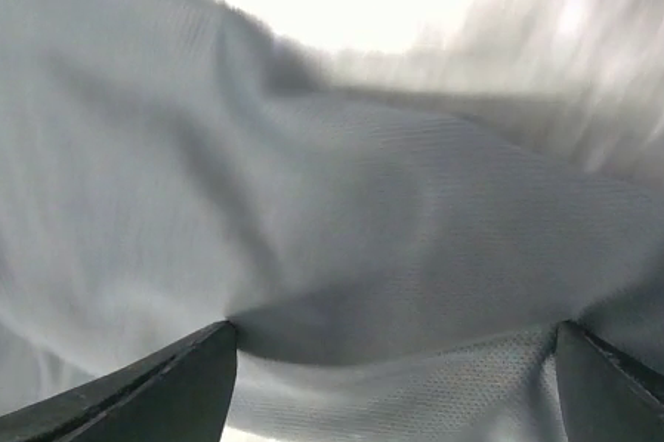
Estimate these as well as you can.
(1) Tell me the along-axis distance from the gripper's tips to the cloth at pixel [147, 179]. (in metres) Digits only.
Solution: 0.041
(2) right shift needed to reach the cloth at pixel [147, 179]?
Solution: no
